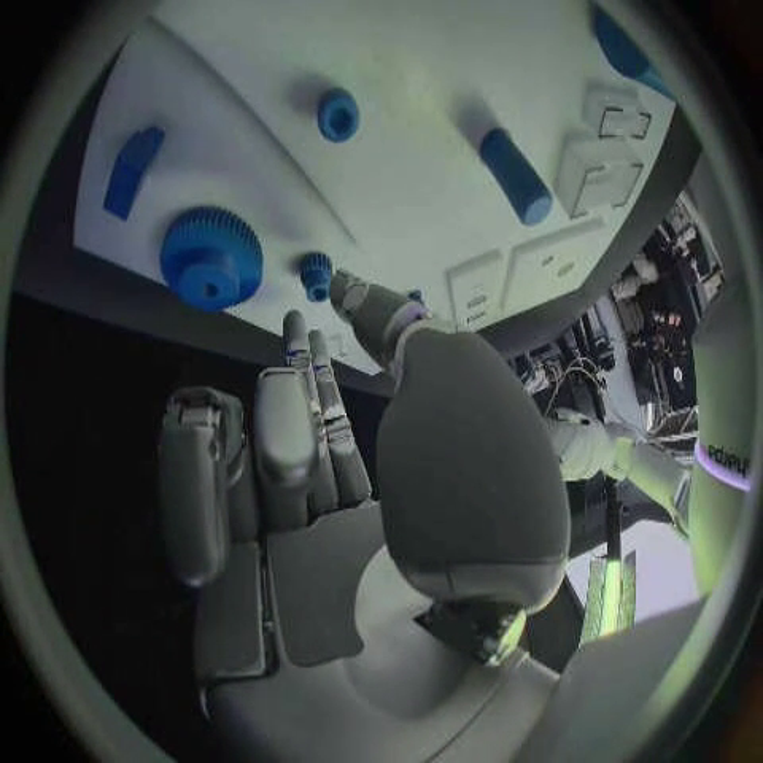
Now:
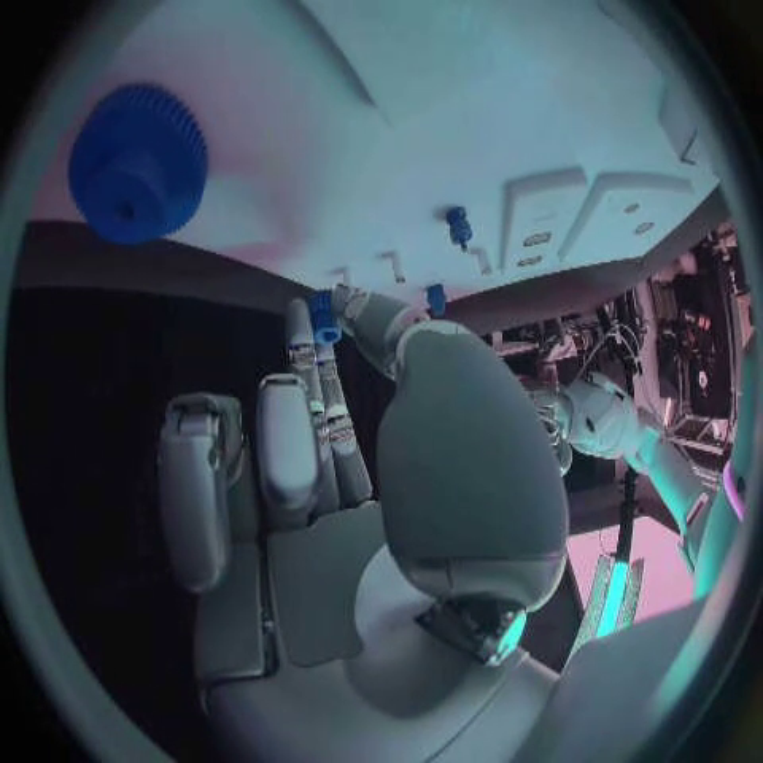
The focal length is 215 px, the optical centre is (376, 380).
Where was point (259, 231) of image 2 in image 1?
[283, 311]
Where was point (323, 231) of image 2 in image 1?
[326, 312]
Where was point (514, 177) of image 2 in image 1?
[450, 266]
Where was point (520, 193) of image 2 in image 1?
[456, 276]
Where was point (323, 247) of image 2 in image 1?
[324, 322]
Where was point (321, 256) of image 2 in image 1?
[322, 329]
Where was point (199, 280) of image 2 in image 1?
[227, 341]
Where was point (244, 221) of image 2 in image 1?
[274, 305]
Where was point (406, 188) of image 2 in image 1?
[380, 285]
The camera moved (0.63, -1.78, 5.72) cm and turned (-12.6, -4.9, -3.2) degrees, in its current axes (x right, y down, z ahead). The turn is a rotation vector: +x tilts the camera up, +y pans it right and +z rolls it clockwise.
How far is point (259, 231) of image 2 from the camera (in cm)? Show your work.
Same point in image 1: (283, 311)
Lens distortion: too large to triangulate
Depth by eye ≈ 10.0 cm
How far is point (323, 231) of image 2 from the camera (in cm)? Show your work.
Same point in image 1: (326, 312)
Lens distortion: too large to triangulate
Depth by eye ≈ 11.4 cm
